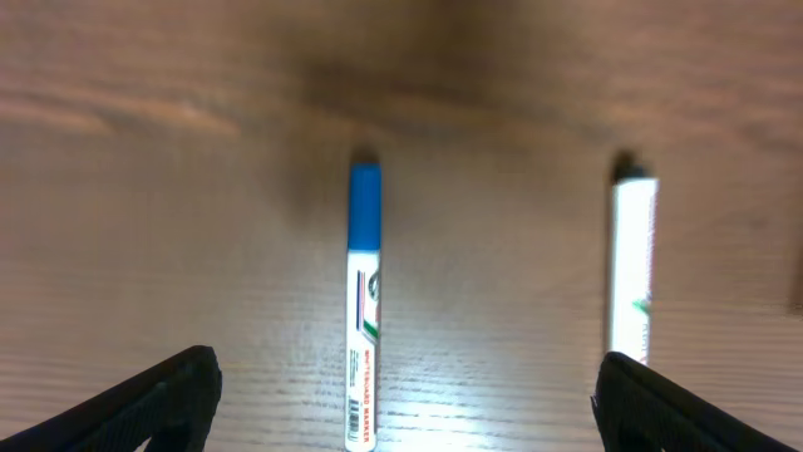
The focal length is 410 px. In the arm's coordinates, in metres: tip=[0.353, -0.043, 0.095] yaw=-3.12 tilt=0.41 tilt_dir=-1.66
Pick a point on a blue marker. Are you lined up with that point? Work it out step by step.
Blue marker: pixel (366, 173)
Where the gripper would land: (392, 285)
Error right in the image ≈ -0.012 m
Error up in the image ≈ 0.052 m
Image right, in the arm's axes = (cos(yaw), sin(yaw)) = (cos(-3.12), sin(-3.12)) = (-1.000, -0.022)
Image up, in the arm's axes = (-sin(yaw), cos(yaw)) = (0.022, -1.000)
Move = error right × image right + error up × image up = -0.012 × (-1.000, -0.022) + 0.052 × (0.022, -1.000) = (0.013, -0.052) m
Target = tip + move = (0.353, -0.043) + (0.013, -0.052) = (0.366, -0.095) m
Distance to move = √(0.013² + (-0.052)²) = 0.054 m
Lined up (within 0.02 m)? 0.054 ≥ 0.02, so no
